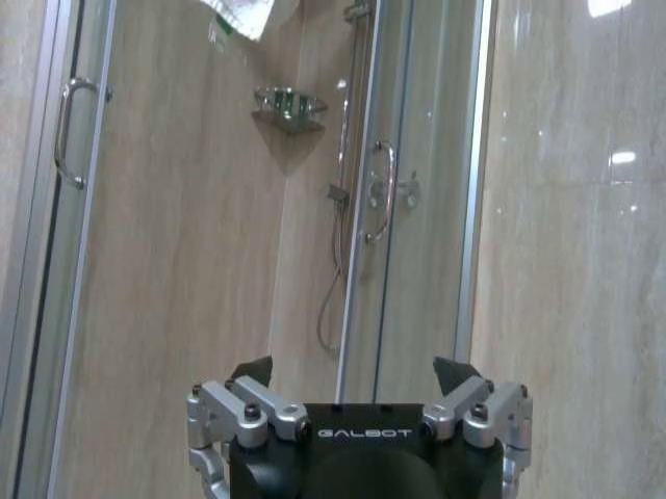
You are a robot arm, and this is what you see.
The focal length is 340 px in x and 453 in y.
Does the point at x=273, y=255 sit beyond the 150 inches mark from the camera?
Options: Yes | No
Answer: No
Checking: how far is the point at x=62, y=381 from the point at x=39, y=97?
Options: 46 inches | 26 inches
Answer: 26 inches
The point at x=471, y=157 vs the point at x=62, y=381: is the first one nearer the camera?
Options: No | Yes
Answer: No
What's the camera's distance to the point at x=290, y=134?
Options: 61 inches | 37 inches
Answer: 61 inches
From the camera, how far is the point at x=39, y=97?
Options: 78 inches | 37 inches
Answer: 37 inches
